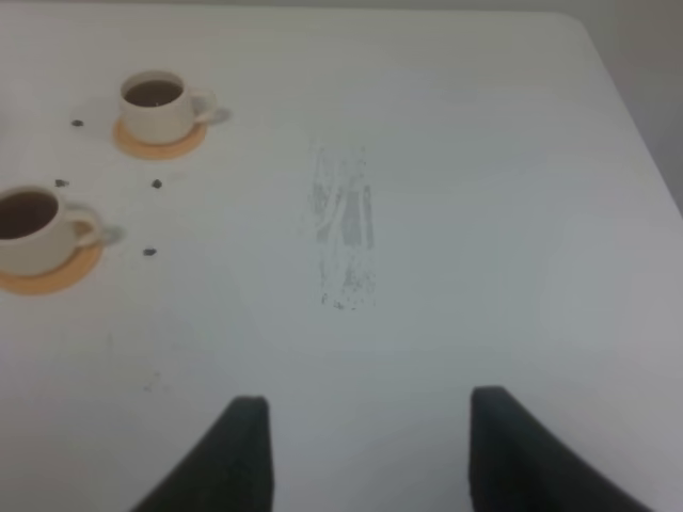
What is the direct line distance between the spot at column 310, row 222 and the spot at column 238, row 104? Measure in inches. Round it.
Answer: 6 inches
Of the two, the spot at column 336, row 460 and the spot at column 395, row 158, which is closest to the camera?
Answer: the spot at column 336, row 460
Who is nearer to the camera, the spot at column 238, row 104 or the spot at column 130, row 208?
Answer: the spot at column 130, row 208
